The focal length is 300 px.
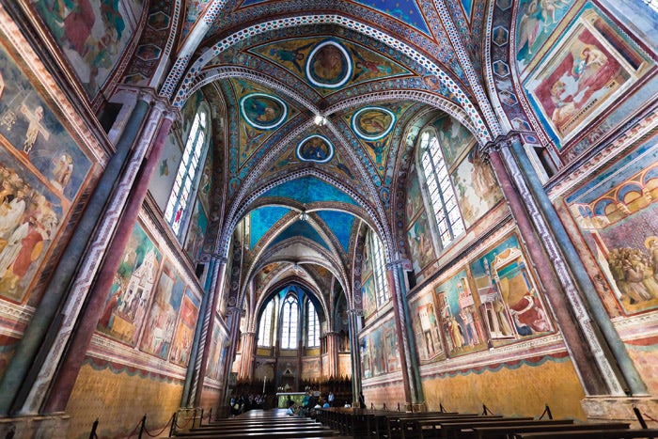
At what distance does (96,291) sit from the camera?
4.88 m

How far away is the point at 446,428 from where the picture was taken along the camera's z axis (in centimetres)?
397

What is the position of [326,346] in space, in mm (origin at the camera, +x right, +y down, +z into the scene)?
(-228, 12324, 29453)

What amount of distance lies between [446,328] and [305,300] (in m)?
24.4

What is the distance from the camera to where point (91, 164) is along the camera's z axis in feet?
17.1

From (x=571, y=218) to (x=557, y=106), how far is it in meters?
2.99

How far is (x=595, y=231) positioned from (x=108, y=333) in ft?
32.2

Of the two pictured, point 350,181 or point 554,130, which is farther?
point 350,181

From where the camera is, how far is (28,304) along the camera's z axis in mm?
4074

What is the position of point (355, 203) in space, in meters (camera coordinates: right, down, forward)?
(1.52, -0.91, 17.19)

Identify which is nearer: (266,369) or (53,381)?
(53,381)

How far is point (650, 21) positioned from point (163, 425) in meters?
14.8

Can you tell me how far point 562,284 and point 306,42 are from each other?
10.9 meters

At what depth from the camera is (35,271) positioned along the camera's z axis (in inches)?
164

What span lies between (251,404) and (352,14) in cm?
2739

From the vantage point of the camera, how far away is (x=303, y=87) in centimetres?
1245

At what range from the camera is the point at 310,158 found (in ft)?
52.0

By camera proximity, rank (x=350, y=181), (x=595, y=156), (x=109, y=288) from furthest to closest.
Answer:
(x=350, y=181)
(x=595, y=156)
(x=109, y=288)

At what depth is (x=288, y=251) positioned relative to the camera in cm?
2466

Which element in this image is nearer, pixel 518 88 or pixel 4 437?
pixel 4 437

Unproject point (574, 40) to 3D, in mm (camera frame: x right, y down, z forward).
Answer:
(5690, -4134, 7020)

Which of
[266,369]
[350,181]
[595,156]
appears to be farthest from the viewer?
[266,369]

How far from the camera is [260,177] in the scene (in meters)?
15.0
